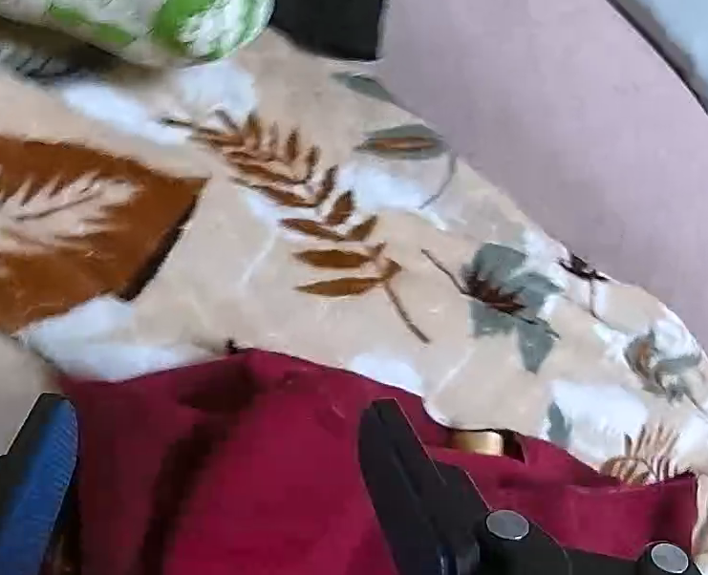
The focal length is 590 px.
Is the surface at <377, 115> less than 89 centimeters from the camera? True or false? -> True
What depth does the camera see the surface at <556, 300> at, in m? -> 0.463 meters
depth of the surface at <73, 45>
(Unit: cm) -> 27.9 centimeters
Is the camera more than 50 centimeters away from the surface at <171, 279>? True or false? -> False
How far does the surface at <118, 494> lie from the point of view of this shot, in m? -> 0.163 meters
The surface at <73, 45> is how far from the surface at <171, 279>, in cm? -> 15.4 centimeters
